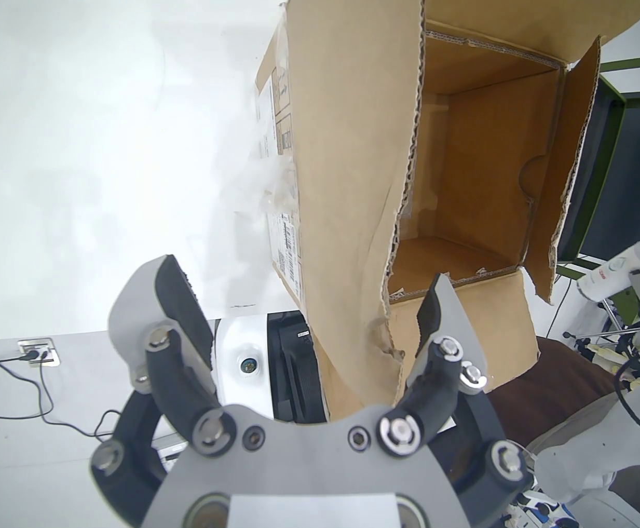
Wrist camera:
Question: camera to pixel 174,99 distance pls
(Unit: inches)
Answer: 10.2 inches.

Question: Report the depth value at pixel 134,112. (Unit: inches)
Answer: 9.8 inches.

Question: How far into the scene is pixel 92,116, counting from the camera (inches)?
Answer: 9.3 inches.

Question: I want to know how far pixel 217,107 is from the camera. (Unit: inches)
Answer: 10.9 inches.

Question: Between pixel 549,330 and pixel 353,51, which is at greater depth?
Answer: Pixel 549,330.

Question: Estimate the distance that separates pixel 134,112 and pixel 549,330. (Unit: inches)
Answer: 121.7 inches.

